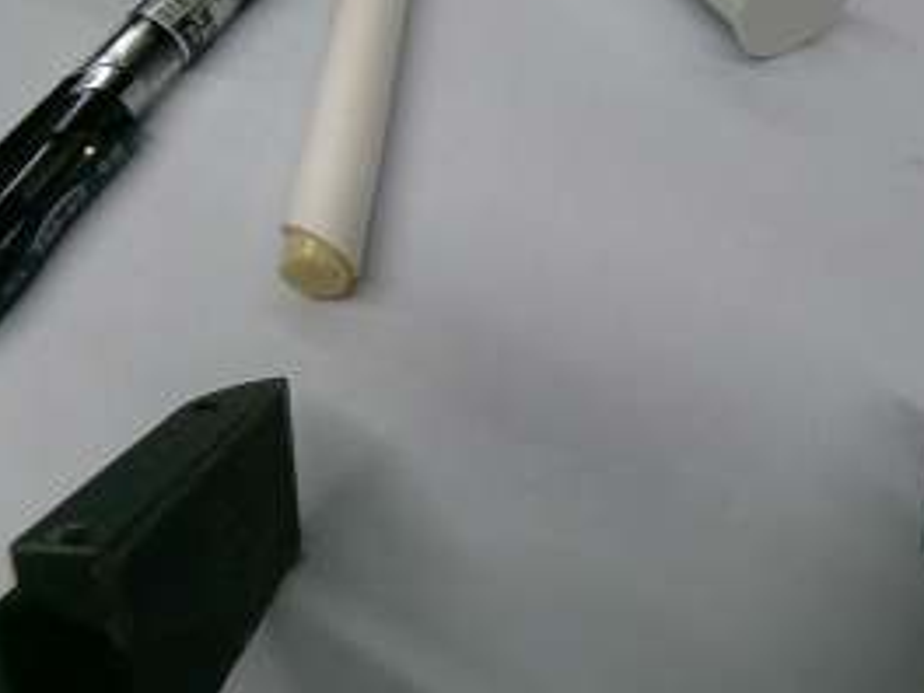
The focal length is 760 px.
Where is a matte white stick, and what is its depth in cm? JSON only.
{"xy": [334, 176], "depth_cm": 11.5}
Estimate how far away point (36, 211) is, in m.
0.12
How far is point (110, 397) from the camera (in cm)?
11.0
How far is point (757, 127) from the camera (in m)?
0.14
